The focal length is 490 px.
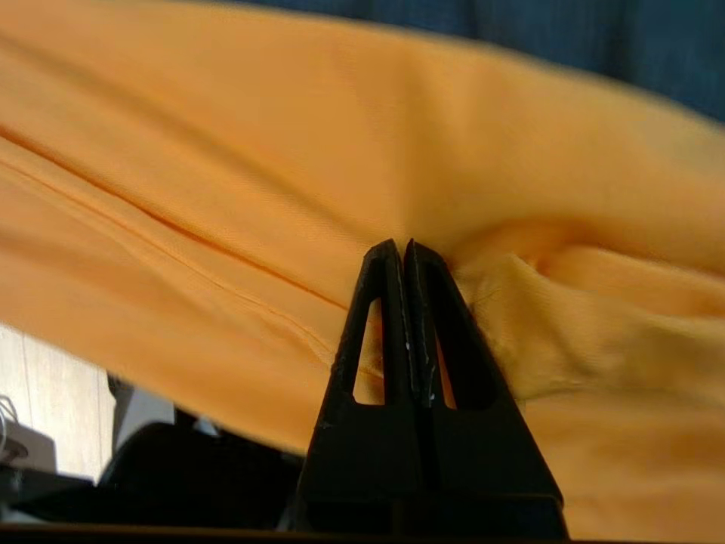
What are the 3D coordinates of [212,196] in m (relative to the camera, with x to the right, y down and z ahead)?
(-0.048, -0.024, 0.154)

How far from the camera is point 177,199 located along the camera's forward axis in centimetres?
15.9

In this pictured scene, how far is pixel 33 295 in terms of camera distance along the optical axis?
0.613 ft

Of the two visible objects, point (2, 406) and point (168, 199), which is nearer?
point (168, 199)

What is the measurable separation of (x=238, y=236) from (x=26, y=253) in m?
0.09

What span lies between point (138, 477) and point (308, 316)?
13.23 inches

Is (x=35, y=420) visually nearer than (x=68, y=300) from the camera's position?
No

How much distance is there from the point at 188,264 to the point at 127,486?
0.32m

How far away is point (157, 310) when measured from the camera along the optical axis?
0.17 m

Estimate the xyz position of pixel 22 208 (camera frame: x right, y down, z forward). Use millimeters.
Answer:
(-128, -24, 180)

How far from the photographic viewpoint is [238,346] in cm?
16.9

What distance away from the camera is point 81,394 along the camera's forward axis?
1.17 m

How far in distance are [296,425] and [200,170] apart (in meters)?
0.09

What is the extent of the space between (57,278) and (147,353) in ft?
0.15

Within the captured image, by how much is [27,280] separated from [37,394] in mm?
1294

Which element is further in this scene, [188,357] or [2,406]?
[2,406]

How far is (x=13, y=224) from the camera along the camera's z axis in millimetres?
182

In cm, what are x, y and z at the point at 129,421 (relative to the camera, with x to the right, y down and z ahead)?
(-34.4, 22.1, 71.2)

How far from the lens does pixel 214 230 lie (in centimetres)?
15.8

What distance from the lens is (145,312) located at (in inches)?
6.98

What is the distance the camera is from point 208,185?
154mm
